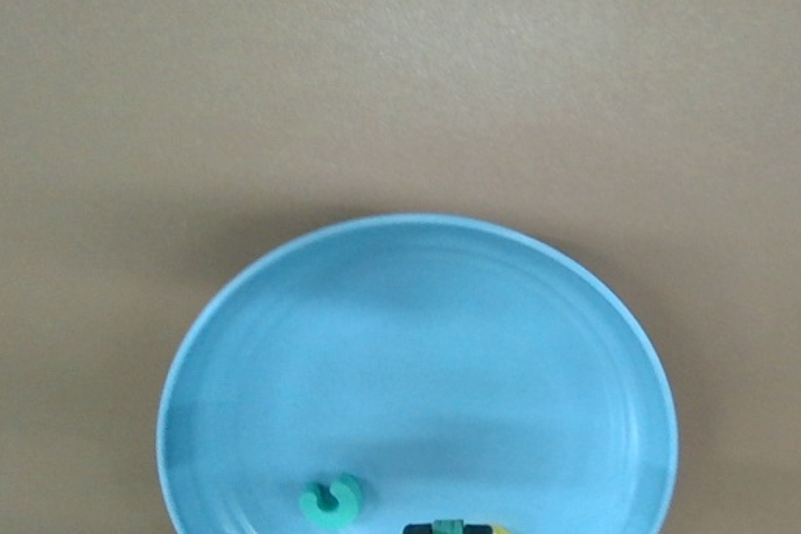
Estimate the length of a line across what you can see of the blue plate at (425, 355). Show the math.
True span ≈ 19.2 cm
Edge pixels: (159, 425), (673, 412)
Apparent span = √((673 − 159)² + (425 − 412)²) = 514 px
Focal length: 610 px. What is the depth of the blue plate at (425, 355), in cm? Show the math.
Distance = focal length × true span ÷ apparent span = 610 × 19.2 ÷ 514 = 22.8 cm
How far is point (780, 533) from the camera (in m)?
0.28
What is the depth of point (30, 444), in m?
0.25
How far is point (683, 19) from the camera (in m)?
0.21
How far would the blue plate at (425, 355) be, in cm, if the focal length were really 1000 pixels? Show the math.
Distance = focal length × true span ÷ apparent span = 1000 × 19.2 ÷ 514 = 37.4 cm
